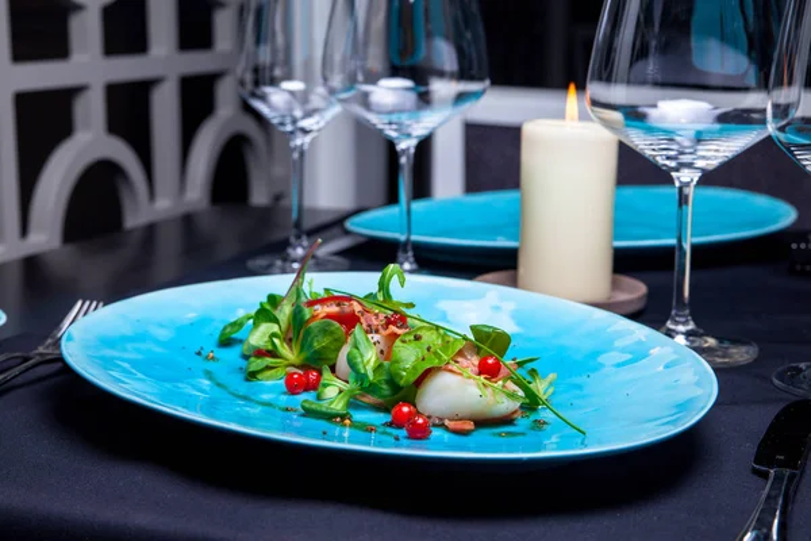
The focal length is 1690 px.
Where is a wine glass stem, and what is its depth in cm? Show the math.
Location: (683, 259)
Edges: (680, 334), (685, 177)
Size in the image = sqrt((685 - 680)^2 + (334 - 177)^2) = 157 px
Physical size: about 9.0 cm
Distance from the camera = focal length * physical size / size in the image = 1690 * 9.0 / 157 = 96.9 cm
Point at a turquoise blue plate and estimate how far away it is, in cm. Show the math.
Location: (560, 332)
Edges: (62, 348), (717, 391)
Size in the image = sqrt((717 - 62)^2 + (391 - 348)^2) = 656 px
Physical size: about 33.0 cm
Distance from the camera = focal length * physical size / size in the image = 1690 * 33.0 / 656 = 85.0 cm
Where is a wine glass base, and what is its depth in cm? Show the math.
Location: (295, 265)
Edges: (248, 265), (348, 264)
Size in the image = sqrt((348 - 248)^2 + (265 - 264)^2) = 100 px
Physical size: about 7.1 cm
Distance from the camera = focal length * physical size / size in the image = 1690 * 7.1 / 100 = 120.0 cm
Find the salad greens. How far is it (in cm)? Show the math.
Location: (368, 373)
Edges: (225, 325), (554, 376)
Size in the image = sqrt((554 - 225)^2 + (376 - 325)^2) = 333 px
Physical size: about 16.6 cm
Distance from the camera = focal length * physical size / size in the image = 1690 * 16.6 / 333 = 84.2 cm
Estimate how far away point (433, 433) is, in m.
0.774
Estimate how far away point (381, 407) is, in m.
0.808
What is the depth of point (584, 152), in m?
1.039
